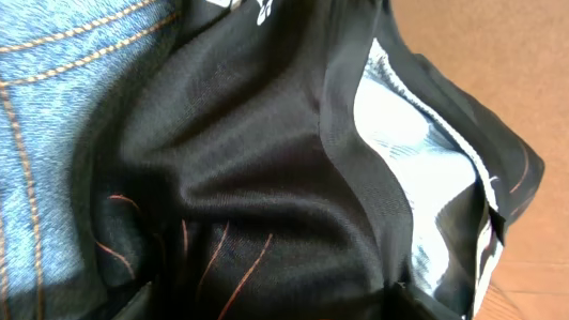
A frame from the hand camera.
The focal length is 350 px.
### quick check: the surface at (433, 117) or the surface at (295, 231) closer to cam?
the surface at (295, 231)

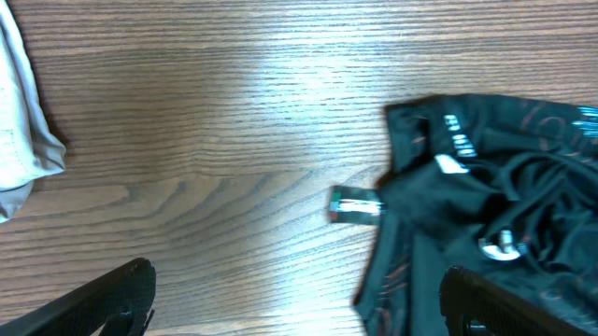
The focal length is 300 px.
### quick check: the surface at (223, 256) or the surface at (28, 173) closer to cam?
the surface at (28, 173)

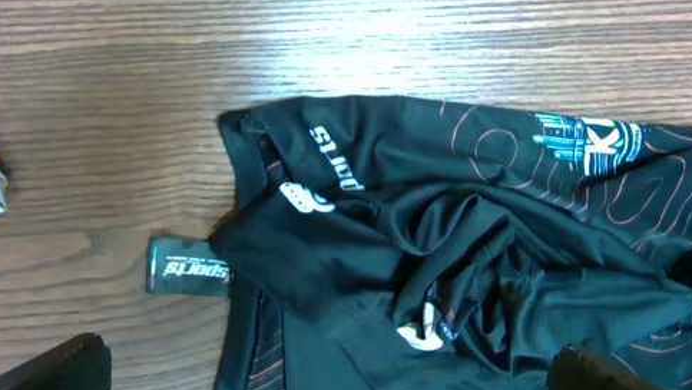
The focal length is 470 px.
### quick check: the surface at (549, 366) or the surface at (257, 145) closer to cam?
the surface at (257, 145)

